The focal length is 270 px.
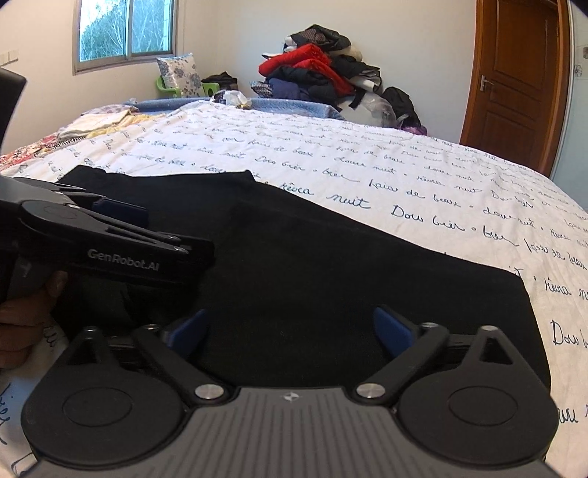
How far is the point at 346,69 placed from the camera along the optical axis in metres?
1.666

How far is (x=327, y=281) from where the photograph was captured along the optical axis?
0.626 ft

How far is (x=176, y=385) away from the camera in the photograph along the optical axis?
0.197 feet

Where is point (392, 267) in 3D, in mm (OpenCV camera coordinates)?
(77, 14, 201)

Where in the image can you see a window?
[124, 33]

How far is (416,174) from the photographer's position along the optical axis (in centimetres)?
37.7

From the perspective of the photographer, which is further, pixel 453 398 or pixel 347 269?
pixel 347 269

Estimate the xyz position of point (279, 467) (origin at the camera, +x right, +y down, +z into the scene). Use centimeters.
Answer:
(-0.2, 3.7, 3.5)

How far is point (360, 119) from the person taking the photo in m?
1.759

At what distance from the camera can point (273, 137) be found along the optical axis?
1.669ft

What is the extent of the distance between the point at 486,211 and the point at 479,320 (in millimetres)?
215

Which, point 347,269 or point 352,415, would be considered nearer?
point 352,415

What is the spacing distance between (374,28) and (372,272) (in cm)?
243.3

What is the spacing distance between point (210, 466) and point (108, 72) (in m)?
2.548

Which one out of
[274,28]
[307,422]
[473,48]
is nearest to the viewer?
[307,422]

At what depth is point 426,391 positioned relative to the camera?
52 millimetres

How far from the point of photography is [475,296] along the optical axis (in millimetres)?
175

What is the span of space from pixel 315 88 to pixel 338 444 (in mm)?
1937
